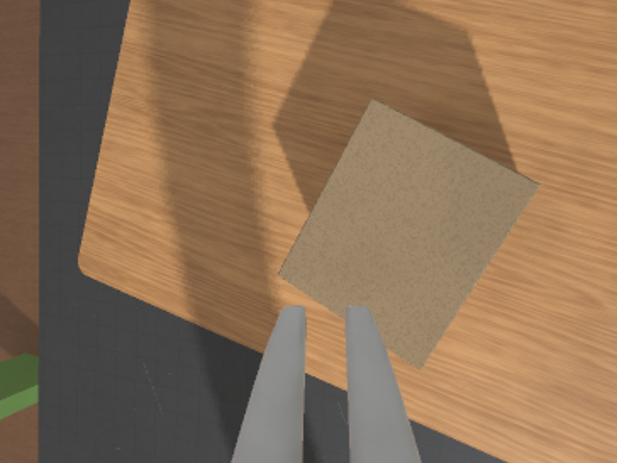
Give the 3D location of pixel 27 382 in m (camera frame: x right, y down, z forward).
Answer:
(-0.876, 0.472, 1.480)

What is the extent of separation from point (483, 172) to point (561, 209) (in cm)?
10.8

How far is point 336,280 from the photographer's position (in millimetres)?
259

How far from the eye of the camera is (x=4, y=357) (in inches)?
69.35

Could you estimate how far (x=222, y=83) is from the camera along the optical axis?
0.381 m

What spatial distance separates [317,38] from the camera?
0.350m

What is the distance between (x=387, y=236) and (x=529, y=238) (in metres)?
0.123

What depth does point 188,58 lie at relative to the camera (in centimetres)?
39.0

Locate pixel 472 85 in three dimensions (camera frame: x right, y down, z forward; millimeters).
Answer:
(112, -100, 315)

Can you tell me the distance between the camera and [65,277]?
1.493ft

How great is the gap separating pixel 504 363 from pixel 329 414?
139 mm

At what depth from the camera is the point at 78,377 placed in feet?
1.502

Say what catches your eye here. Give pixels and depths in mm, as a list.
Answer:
- box (405,229): 244 mm

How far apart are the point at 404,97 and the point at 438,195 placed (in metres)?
0.122

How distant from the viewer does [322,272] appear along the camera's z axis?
0.859 ft
